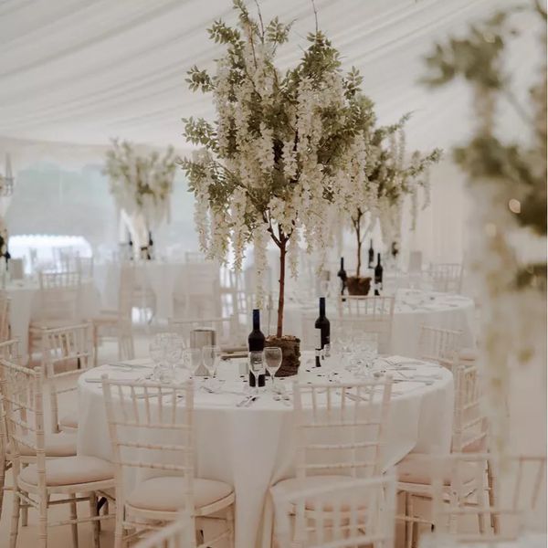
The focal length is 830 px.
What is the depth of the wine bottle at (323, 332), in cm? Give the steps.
Edge pixels: (319, 297), (319, 366)
Physical size ≈ 36.9 cm
Size in pixels = 366 - 297 = 69 px
Distance = focal length * physical size / size in pixels = 830 * 36.9 / 69 = 443.9 cm
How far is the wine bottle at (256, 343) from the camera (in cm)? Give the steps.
Edge pixels: (257, 308), (256, 386)
Physical size ≈ 36.7 cm
Size in pixels = sqrt((257 - 256)^2 + (386 - 308)^2) = 78 px
Distance = focal length * physical size / size in pixels = 830 * 36.7 / 78 = 390.5 cm
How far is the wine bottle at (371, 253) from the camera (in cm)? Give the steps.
Edge pixels: (371, 239), (370, 268)
Physical size ≈ 30.4 cm
Size in pixels = sqrt((371 - 370)^2 + (268 - 239)^2) = 29 px
Distance = focal length * physical size / size in pixels = 830 * 30.4 / 29 = 870.1 cm
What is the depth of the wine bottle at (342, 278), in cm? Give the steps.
Edge pixels: (341, 257), (343, 296)
Physical size ≈ 34.8 cm
Size in pixels = sqrt((343 - 341)^2 + (296 - 257)^2) = 39 px
Distance = focal length * physical size / size in pixels = 830 * 34.8 / 39 = 740.6 cm
